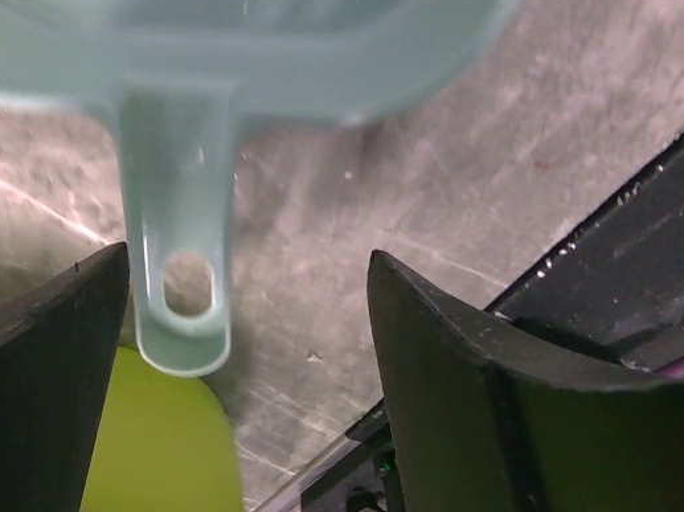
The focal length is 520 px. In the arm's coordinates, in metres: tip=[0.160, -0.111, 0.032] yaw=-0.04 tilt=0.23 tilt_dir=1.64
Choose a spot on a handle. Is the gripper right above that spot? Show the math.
Handle: at (175, 138)
Where the gripper would land: (254, 201)
Error right in the picture ≈ -0.022 m
Error up in the picture ≈ 0.026 m
Picture right, in the arm's axes = (cos(yaw), sin(yaw)) = (cos(-0.04), sin(-0.04)) = (0.999, -0.040)
Picture up, in the arm's axes = (-sin(yaw), cos(yaw)) = (0.040, 0.999)
Move = error right × picture right + error up × picture up = -0.022 × (0.999, -0.040) + 0.026 × (0.040, 0.999) = (-0.021, 0.027) m
Goal = tip + move = (0.160, -0.111) + (-0.021, 0.027) = (0.139, -0.084) m
Distance to move = √((-0.021)² + 0.027²) = 0.034 m
Lined up (within 0.02 m)? 0.034 ≥ 0.02, so no
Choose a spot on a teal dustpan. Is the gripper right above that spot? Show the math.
Teal dustpan: at (189, 12)
Where the gripper would land: (254, 201)
Error right in the picture ≈ -0.016 m
Error up in the picture ≈ 0.062 m
Picture right, in the arm's axes = (cos(yaw), sin(yaw)) = (cos(-0.04), sin(-0.04)) = (0.999, -0.040)
Picture up, in the arm's axes = (-sin(yaw), cos(yaw)) = (0.040, 0.999)
Move = error right × picture right + error up × picture up = -0.016 × (0.999, -0.040) + 0.062 × (0.040, 0.999) = (-0.014, 0.063) m
Goal = tip + move = (0.160, -0.111) + (-0.014, 0.063) = (0.146, -0.048) m
Distance to move = √((-0.014)² + 0.063²) = 0.065 m
Lined up (within 0.02 m)? 0.065 ≥ 0.02, so no
